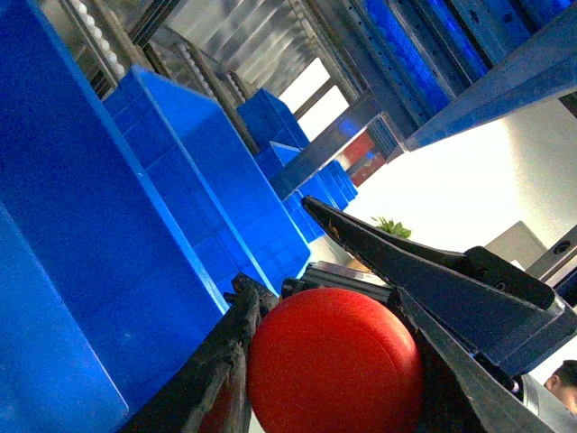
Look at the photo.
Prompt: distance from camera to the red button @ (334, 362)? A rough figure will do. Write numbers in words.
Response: Seventy-four millimetres.

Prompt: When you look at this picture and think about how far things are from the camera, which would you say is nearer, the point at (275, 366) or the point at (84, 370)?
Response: The point at (275, 366).

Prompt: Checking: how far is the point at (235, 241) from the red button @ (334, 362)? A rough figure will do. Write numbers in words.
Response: Four hundred seven millimetres.

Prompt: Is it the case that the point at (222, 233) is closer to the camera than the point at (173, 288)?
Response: No.

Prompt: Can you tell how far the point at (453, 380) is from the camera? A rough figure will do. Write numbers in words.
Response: Sixty-seven millimetres.

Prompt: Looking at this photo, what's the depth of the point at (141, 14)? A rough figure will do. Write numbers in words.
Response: Eight hundred eighty-nine millimetres.

